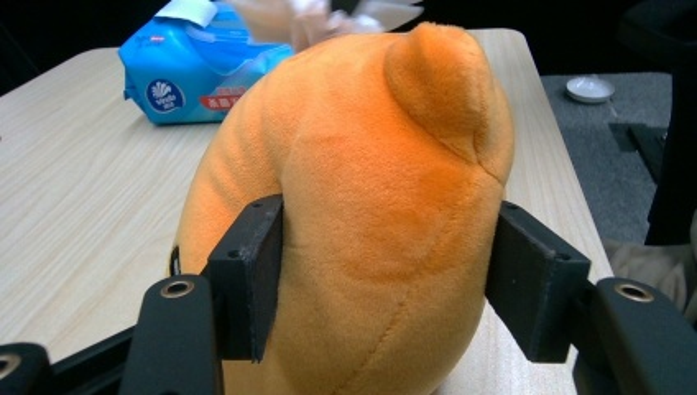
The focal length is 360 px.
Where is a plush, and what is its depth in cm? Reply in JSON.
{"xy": [369, 132], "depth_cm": 7.8}
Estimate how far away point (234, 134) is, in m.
0.096
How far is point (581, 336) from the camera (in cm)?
6.6
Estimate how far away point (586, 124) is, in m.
1.301
